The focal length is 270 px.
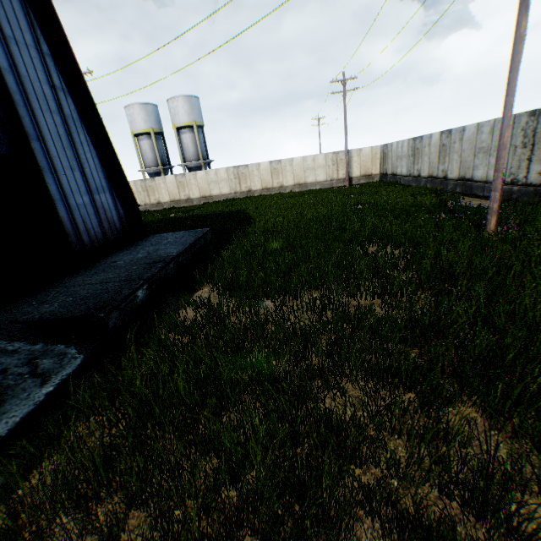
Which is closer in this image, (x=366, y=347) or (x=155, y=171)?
(x=366, y=347)

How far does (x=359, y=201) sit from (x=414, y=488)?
16.5 metres

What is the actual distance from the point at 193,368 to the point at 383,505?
9.57 ft

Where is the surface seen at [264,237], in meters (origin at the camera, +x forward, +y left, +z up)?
(11.39, 0.27, 1.41)

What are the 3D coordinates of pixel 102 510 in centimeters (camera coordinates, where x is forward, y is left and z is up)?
(246, 153, -219)

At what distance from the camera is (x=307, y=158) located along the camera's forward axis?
2959 centimetres

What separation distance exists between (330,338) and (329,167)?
94.4ft

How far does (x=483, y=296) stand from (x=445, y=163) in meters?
16.4

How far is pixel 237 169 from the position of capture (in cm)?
3039

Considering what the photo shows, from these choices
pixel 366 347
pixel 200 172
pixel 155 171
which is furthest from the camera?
pixel 155 171

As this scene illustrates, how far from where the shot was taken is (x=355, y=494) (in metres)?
2.31

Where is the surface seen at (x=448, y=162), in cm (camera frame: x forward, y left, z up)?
(1697, -1116, 676)

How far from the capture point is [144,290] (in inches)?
274

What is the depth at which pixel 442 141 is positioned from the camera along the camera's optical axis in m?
17.4

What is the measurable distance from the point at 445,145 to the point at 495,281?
15990 millimetres

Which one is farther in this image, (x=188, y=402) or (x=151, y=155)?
(x=151, y=155)

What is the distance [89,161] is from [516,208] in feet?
53.6

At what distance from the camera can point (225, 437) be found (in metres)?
3.03

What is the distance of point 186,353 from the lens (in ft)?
14.5

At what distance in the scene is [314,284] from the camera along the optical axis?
21.4 ft

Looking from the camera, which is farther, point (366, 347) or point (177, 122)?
point (177, 122)

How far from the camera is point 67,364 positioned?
187 inches

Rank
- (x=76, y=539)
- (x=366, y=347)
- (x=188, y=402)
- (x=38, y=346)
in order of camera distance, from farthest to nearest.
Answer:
(x=38, y=346)
(x=366, y=347)
(x=188, y=402)
(x=76, y=539)
